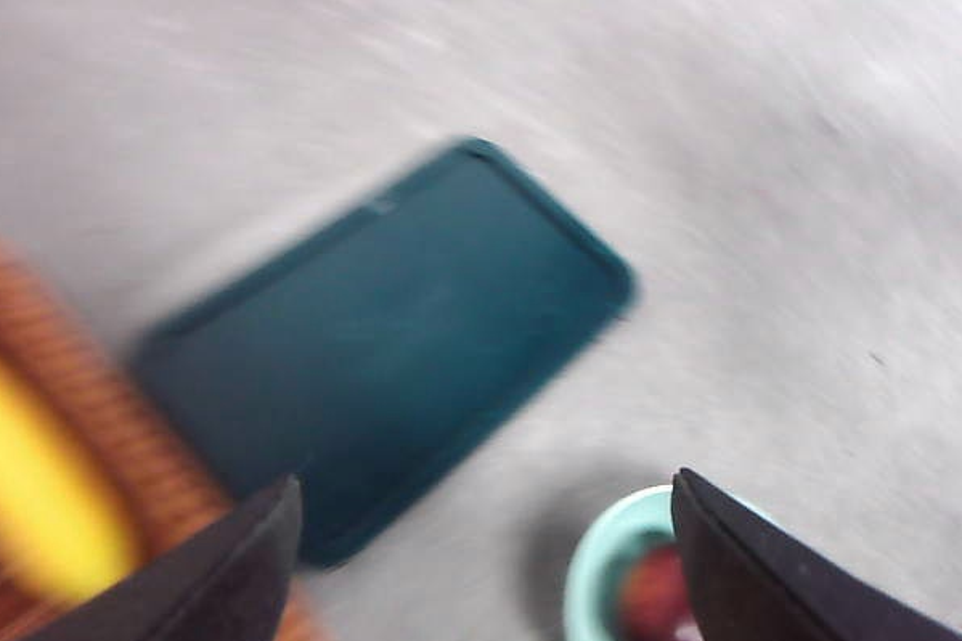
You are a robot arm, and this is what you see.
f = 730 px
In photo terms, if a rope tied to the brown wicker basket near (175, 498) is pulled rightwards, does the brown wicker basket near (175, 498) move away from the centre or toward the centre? Toward the centre
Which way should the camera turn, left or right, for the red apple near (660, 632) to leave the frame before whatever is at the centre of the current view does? Left
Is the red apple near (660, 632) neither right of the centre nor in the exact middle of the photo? No
